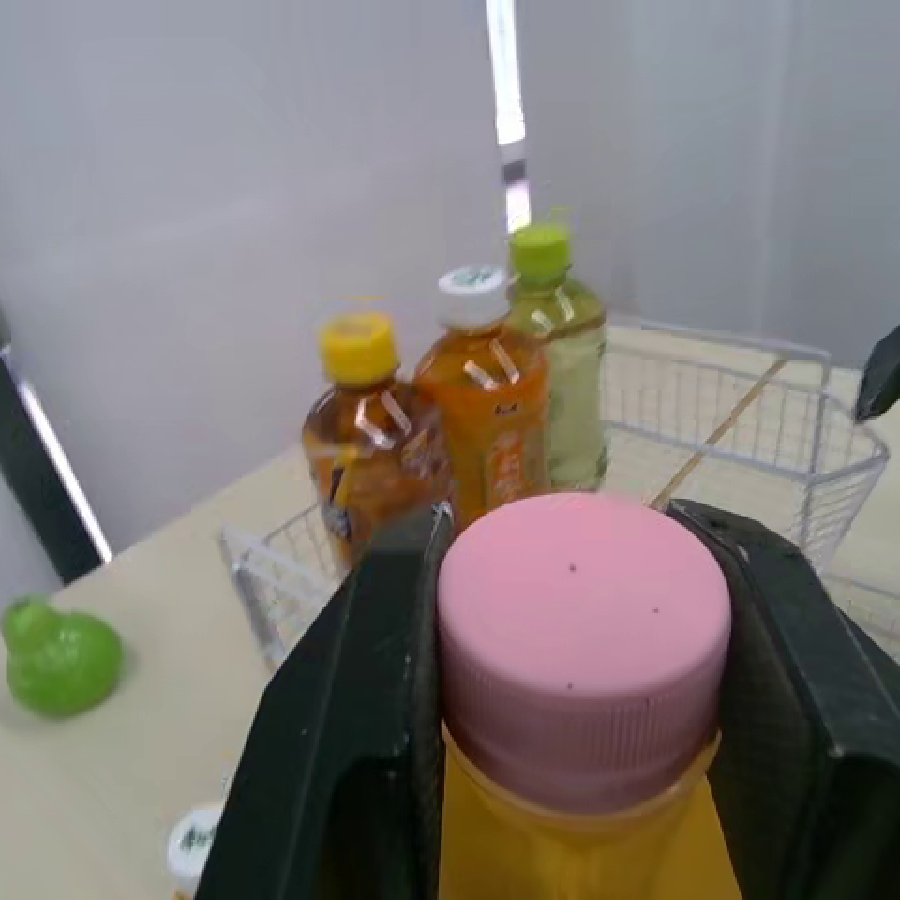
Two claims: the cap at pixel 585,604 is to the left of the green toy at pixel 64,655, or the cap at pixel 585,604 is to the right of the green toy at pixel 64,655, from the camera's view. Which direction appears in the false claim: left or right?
Left
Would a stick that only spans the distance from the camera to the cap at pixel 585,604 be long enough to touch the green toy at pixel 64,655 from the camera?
No
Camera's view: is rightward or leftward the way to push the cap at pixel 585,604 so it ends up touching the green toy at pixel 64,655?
Leftward
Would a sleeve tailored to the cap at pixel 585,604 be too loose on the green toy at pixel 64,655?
No
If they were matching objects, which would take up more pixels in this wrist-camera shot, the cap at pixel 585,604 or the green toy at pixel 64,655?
The cap
